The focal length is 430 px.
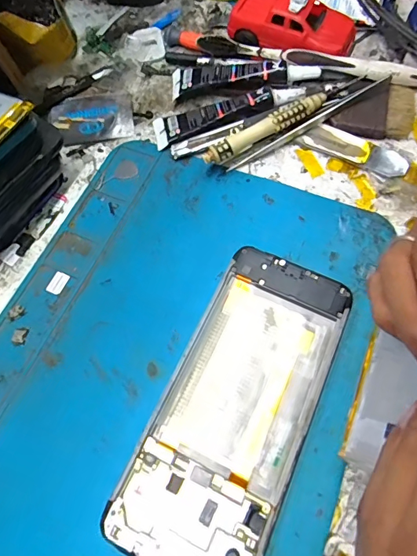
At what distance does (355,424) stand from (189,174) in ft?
0.578

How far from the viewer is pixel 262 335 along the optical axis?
9.51 inches

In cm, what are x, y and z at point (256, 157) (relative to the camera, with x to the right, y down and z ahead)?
(3.3, -8.3, 28.5)

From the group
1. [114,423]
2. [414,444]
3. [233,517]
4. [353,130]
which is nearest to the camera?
[414,444]

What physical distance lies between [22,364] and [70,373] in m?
0.027

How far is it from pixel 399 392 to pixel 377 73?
0.721 feet

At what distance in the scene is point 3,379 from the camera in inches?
10.08

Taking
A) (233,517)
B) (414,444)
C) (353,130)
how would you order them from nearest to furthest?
(414,444)
(233,517)
(353,130)

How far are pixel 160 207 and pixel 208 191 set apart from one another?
0.032 meters

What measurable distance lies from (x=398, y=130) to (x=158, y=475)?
0.798ft

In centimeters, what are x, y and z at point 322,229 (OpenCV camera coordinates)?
(7.0, -3.1, 26.0)

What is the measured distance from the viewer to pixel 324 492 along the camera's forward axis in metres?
0.219

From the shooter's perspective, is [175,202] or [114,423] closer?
[114,423]

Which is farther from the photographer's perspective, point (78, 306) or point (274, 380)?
point (78, 306)

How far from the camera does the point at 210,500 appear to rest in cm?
21.9

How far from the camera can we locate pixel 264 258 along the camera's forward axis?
25.1 cm

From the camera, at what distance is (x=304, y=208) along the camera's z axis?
0.265 metres

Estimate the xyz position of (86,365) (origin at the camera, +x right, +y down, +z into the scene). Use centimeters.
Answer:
(-6.3, 4.2, 25.2)

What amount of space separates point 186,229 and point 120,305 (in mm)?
58

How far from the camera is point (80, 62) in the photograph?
12.98 inches

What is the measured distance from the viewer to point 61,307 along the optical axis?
26.5 cm

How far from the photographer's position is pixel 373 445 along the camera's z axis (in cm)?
17.4
